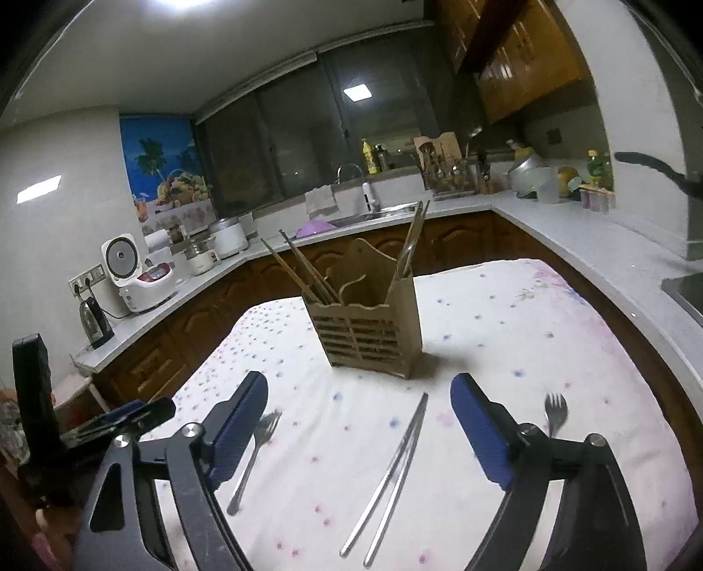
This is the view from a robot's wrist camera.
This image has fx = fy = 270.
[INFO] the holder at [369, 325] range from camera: 35 centimetres
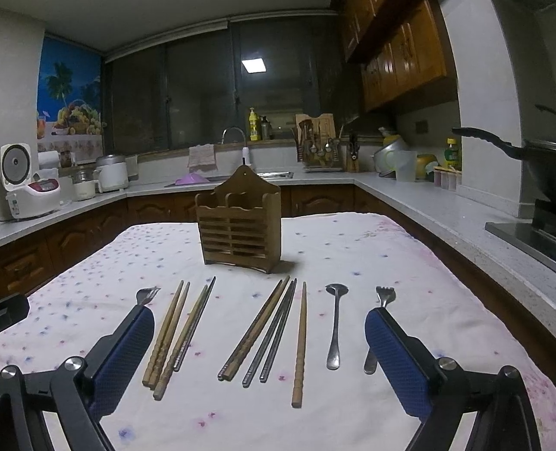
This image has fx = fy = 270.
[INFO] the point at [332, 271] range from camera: 45 centimetres
